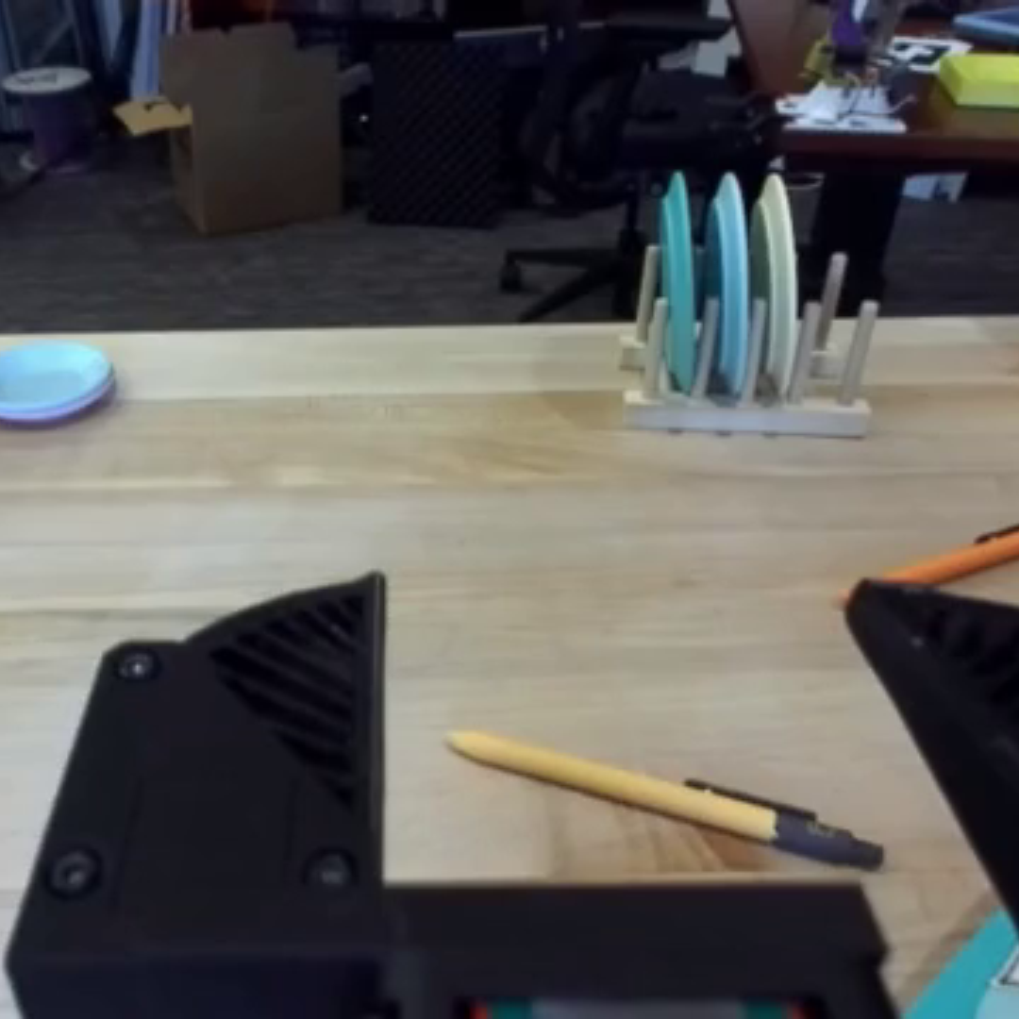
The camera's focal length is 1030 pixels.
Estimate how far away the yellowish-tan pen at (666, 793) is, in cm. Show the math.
Actual size ≈ 14.5 cm
Endpoints: (455, 732), (882, 856)
Apparent size = sqrt((882 - 455)^2 + (856 - 732)^2) = 445 px
Depth = focal length * actual size / apparent size = 1030 * 14.5 / 445 = 33.6 cm
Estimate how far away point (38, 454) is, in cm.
54.9
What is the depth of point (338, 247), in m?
3.117
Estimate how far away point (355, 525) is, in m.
0.493
